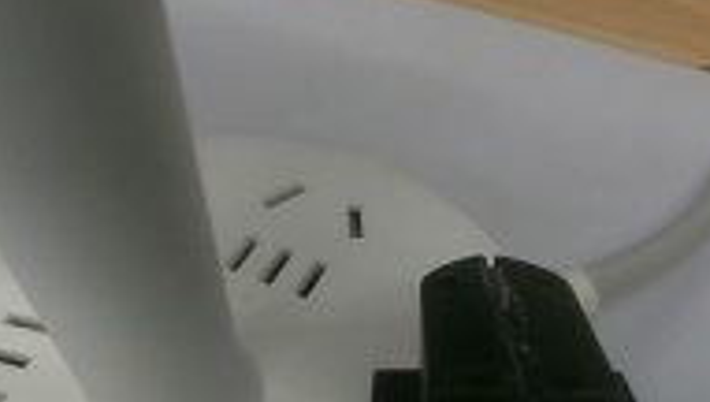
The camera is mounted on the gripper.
As seen in the photo, which lies farther from the camera: point (x=176, y=124) or point (x=187, y=83)?
=> Point (x=187, y=83).
What is the distance between the camera and point (x=618, y=53)? (Unit: centimeters)
=> 22 centimeters.
I'd like the distance from the camera to point (x=644, y=165). (Unit: centimeters)
=> 19 centimeters.
How far apart are point (x=644, y=165) and point (x=433, y=288) in real space, point to point? (Unit: centimeters)
=> 12 centimeters.
Is point (x=433, y=288) or point (x=444, y=240) the nearer one?
=> Point (x=433, y=288).
Can you tell how far point (x=351, y=400) is from the camera? (Unit: centimeters)
=> 11 centimeters.
Find the real distance, not the image one, between point (x=444, y=240) and point (x=187, y=83). (Unit: centimeters)
=> 11 centimeters.
